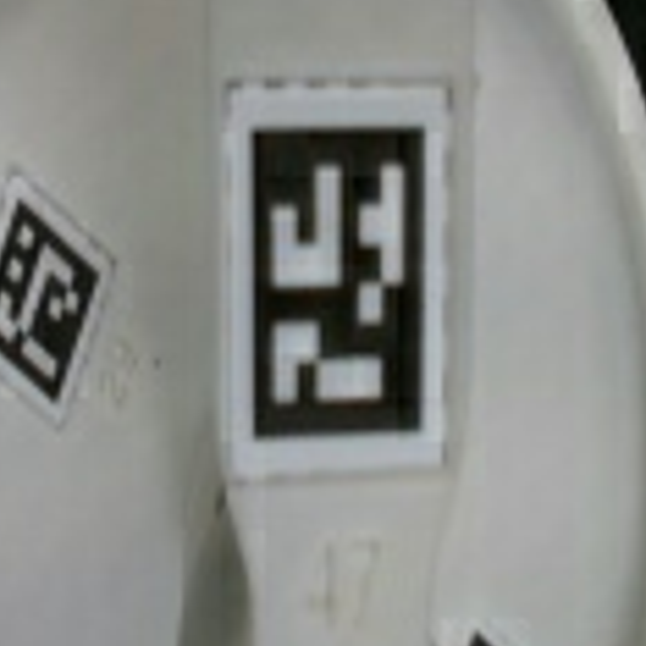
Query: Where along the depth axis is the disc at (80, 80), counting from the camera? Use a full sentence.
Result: Measured from the camera, the disc at (80, 80) is 197 mm away.
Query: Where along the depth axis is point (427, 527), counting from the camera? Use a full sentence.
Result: Measured from the camera, point (427, 527) is 101 mm away.
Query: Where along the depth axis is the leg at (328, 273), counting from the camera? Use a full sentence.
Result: Measured from the camera, the leg at (328, 273) is 96 mm away.
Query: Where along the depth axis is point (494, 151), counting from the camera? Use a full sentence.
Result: Measured from the camera, point (494, 151) is 208 mm away.
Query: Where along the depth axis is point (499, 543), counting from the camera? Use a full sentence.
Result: Measured from the camera, point (499, 543) is 218 mm away.
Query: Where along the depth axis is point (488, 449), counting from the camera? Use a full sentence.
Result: Measured from the camera, point (488, 449) is 216 mm away.
